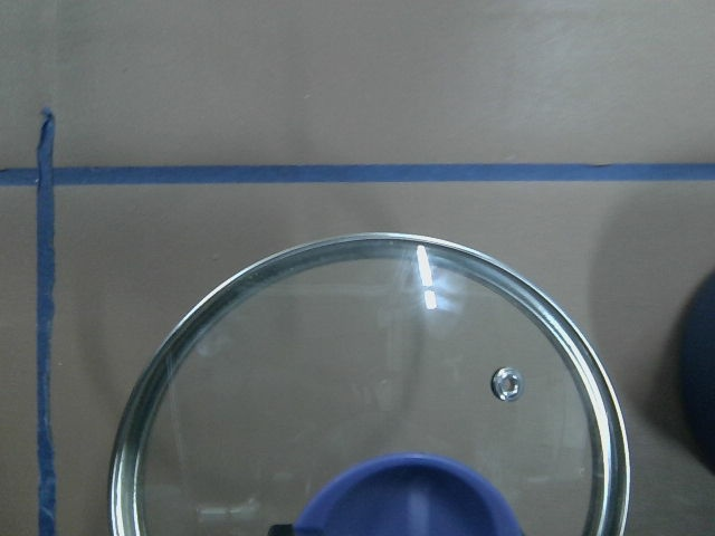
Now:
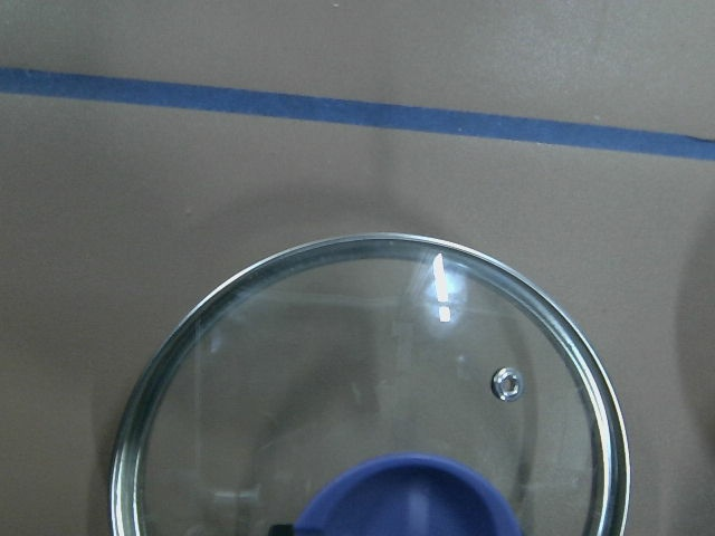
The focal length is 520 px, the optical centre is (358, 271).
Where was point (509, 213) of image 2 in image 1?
[450, 236]
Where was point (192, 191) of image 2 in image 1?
[216, 242]
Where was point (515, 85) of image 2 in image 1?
[446, 140]
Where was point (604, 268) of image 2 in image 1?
[527, 270]
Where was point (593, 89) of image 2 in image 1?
[506, 137]
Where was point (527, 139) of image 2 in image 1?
[459, 179]
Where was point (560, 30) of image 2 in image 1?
[476, 96]
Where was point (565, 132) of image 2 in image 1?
[487, 171]
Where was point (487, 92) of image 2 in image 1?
[425, 148]
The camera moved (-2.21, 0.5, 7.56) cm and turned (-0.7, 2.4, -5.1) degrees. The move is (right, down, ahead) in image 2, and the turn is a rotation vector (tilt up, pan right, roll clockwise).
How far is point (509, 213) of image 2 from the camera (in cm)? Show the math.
Same point in image 1: (450, 236)
Lens distortion: small
With the camera's turn undone = (450, 236) rotated by (0.7, -2.4, 5.1) degrees = (431, 237)
Parallax in x = 431 - 509 = -78 px
Pixels from centre = 431 - 358 = 73 px
Depth = (focal length × move right - pixels from centre × move ahead) / parallax = (520 × (-2.21) - 73 × 7.56) / (-78) = (-1149.2 - 551.88) / (-78) = -1701.08 / (-78) = 21.8 cm
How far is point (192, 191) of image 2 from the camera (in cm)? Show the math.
Same point in image 1: (216, 242)
Lens distortion: small
With the camera's turn undone = (216, 242) rotated by (0.7, -2.4, 5.1) degrees = (196, 222)
Parallax in y = 222 - 191 = 31 px
Pixels from centre = 222 - 271 = -49 px
Depth = (focal length × move down - pixels from centre × move ahead) / parallax = (520 × 0.5 - (-49) × 7.56) / 31 = (260 - (-370.44)) / 31 = 630.44 / 31 = 20.3 cm
